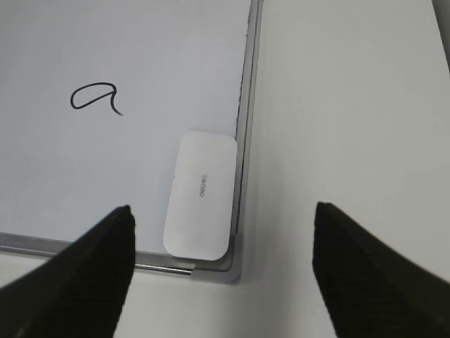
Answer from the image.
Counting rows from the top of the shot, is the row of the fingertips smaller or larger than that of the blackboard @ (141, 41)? larger
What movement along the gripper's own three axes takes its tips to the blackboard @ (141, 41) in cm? left by 9.9 cm, up by 2.2 cm, forward by 37.4 cm
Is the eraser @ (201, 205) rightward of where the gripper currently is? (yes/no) no
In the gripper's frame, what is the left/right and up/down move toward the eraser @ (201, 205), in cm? left by 1.8 cm, down by 10.5 cm
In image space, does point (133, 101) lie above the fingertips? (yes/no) yes
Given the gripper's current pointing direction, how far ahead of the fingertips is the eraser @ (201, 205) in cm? 18.0 cm
